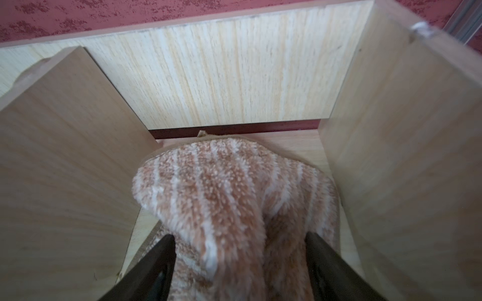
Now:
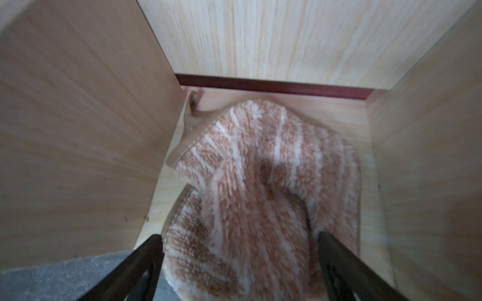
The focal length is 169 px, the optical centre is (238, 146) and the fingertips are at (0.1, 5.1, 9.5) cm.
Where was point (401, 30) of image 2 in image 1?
[314, 75]
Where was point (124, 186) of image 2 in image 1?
[93, 241]
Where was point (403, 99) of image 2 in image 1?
[337, 123]
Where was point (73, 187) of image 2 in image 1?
[37, 247]
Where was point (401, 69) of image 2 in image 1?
[329, 102]
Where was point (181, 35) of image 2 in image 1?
[149, 100]
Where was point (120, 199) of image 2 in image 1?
[88, 255]
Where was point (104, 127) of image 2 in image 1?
[74, 185]
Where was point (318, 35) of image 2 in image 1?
[255, 87]
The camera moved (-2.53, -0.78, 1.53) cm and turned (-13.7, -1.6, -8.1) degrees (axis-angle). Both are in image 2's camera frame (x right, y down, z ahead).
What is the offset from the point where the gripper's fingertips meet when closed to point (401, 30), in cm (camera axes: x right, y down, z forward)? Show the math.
Match in image 1: (314, 75)
Lens distortion: small
Without the rotation = (314, 75) rotated by (13.7, 1.6, 8.1) degrees = (345, 34)
Shift in x = 345 - 401 = -56 px
Pixels from centre = 345 - 238 = 107 px
Depth = (focal length × move right - pixels from centre × move ahead) / shift = (169 × (-2.53) - 107 × 1.53) / (-56) = (-427.57 - 163.71) / (-56) = -591.28 / (-56) = 10.6 cm
Right of the camera ≈ 10.3 cm
Down from the camera ≈ -6.8 cm
From the fingertips = (right, down, depth) - fingertips = (10.3, -6.8, 10.6) - (0.1, 5.1, 9.5) = (10.2, -11.9, 1.1) cm
Is that point where the fingertips would close? no
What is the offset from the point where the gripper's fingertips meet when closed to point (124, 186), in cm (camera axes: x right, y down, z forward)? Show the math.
Match in image 1: (93, 241)
Lens distortion: small
Without the rotation = (93, 241) rotated by (13.7, 1.6, 8.1) degrees = (104, 174)
Shift in x = 104 - 124 = -20 px
Pixels from centre = 104 - 238 = -134 px
Depth = (focal length × move right - pixels from centre × move ahead) / shift = (169 × (-2.53) - (-134) × 1.53) / (-20) = (-427.57 - (-205.02)) / (-20) = -222.55 / (-20) = 11.1 cm
Right of the camera ≈ -7.5 cm
Down from the camera ≈ 2.5 cm
From the fingertips = (right, down, depth) - fingertips = (-7.5, 2.5, 11.1) - (0.1, 5.1, 9.5) = (-7.6, -2.6, 1.6) cm
Is that point where the fingertips would close? no
